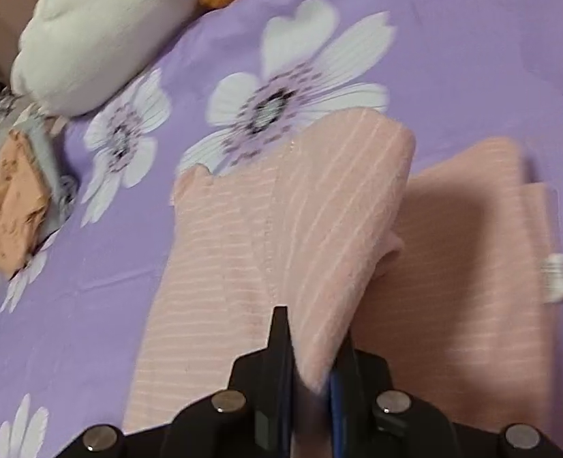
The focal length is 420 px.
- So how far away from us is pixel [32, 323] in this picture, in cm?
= 50.3
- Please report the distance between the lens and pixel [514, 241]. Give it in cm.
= 14.0
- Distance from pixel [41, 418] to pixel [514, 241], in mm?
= 447
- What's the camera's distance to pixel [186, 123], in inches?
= 17.9
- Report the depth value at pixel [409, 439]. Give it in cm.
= 6.3
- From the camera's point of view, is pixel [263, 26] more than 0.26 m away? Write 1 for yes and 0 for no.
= 1
